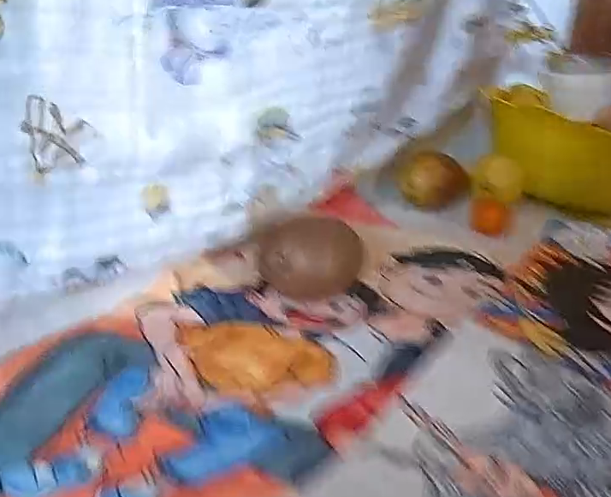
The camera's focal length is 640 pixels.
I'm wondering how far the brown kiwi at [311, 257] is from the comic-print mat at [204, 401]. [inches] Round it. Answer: About 5 in
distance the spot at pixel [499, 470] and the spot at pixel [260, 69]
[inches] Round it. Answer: About 9 in
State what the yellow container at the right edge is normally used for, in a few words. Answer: Holding or carrying things
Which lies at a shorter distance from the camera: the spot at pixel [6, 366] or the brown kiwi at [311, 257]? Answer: The spot at pixel [6, 366]
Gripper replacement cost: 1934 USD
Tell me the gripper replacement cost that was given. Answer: The gripper replacement cost is 1934 USD.
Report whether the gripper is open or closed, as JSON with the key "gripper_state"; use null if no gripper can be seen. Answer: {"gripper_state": null}
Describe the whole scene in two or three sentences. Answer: A brown, rounded object sits on a surface printed with colourful cartoon people, in front of a white cloth with small printed pictures. To the right are a yellow container and a few round, fruit-like items in yellow, orange and reddish brown. The picture is somewhat blurry.
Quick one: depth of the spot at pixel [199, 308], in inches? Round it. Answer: About 14 in
